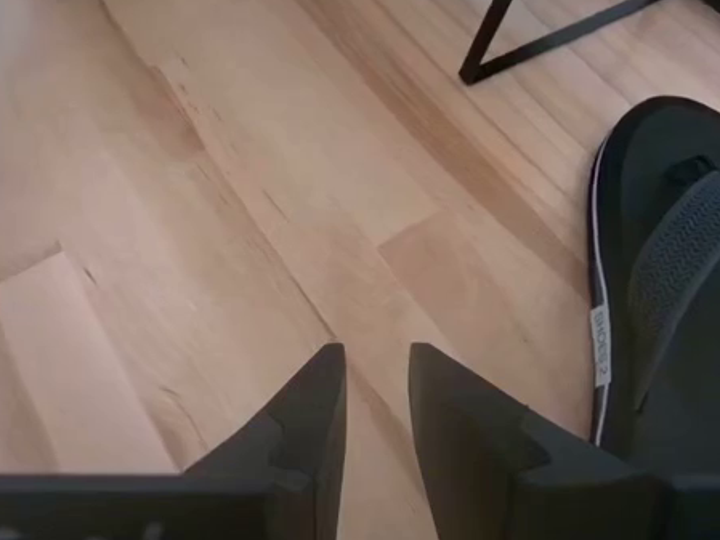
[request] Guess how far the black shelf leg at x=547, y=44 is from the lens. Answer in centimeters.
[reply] 36.5 cm
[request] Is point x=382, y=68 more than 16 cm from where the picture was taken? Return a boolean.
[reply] true
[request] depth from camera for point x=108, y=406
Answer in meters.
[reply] 0.231 m
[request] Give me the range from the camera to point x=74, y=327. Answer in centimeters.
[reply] 24.4 cm
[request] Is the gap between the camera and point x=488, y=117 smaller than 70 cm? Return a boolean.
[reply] true
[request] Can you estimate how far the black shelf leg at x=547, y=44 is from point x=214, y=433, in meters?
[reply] 0.330 m
